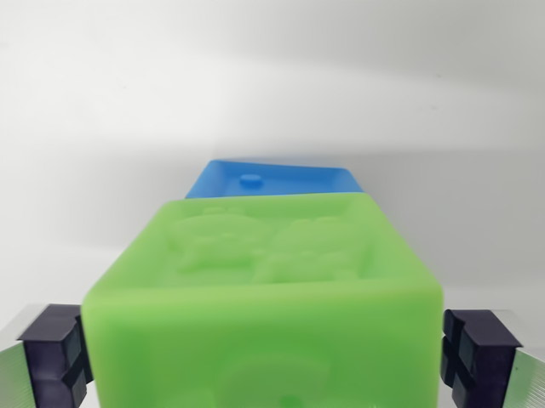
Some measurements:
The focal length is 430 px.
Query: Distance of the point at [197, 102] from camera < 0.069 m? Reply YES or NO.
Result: NO.
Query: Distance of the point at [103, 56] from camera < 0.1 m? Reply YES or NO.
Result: NO.
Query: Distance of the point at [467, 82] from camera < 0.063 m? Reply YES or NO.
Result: NO.
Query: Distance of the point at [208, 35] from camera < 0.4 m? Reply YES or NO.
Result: YES.
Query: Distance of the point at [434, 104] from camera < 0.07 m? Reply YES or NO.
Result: NO.
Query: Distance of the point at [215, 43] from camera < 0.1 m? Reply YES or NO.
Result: NO.
